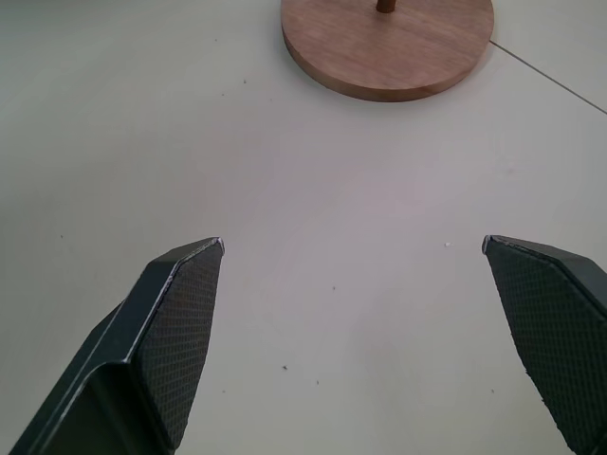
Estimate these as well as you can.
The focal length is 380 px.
How far is point [368, 405] from where the picture was taken (millimetres)?
Answer:
164 millimetres
Who is nearer to the camera, point [427, 136] or point [560, 308]?
Answer:
point [560, 308]
what is distance between point [368, 405] and point [427, 136]
In millimetres, please.
Answer:
154 millimetres
Could you estimate how far point [307, 155] is from the camera (millimetres)?
Answer:
218 millimetres
Seen from the camera, which is farther off, point [403, 383] or point [447, 76]?
Answer:
point [447, 76]
Along the viewing direction, how far away is point [445, 37] (millimetres)?
Answer:
246 millimetres
